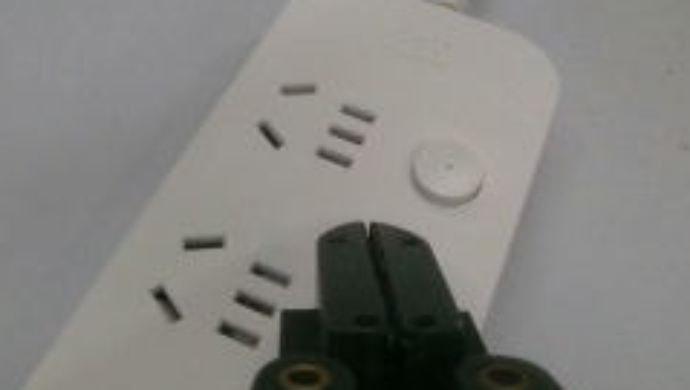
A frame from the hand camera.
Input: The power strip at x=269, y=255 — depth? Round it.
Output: 12 centimetres
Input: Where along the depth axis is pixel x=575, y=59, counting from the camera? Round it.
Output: 19 centimetres
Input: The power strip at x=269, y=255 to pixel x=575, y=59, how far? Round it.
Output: 12 centimetres
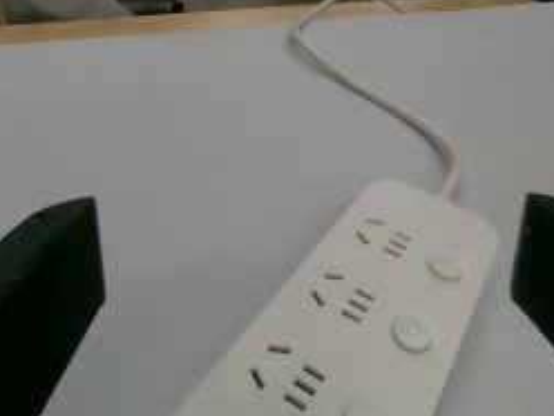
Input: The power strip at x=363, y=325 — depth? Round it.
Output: 18 centimetres
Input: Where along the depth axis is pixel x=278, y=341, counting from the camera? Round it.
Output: 17 centimetres
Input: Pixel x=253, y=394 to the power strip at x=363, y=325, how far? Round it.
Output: 5 centimetres
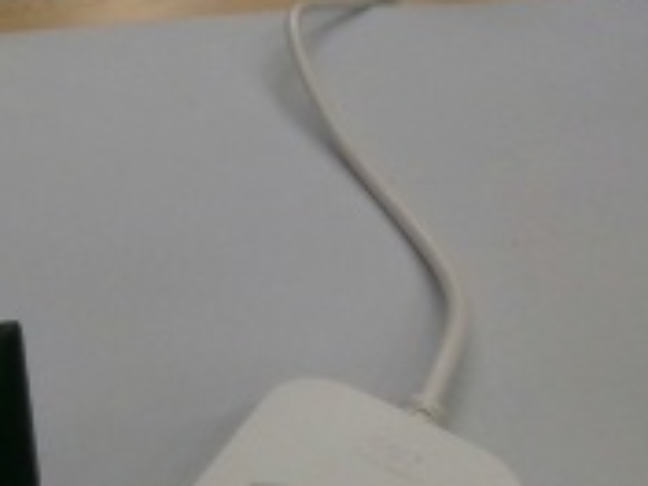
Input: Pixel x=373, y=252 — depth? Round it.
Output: 30 centimetres
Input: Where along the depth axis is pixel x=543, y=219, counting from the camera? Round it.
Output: 34 centimetres
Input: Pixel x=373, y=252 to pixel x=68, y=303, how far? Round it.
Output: 11 centimetres
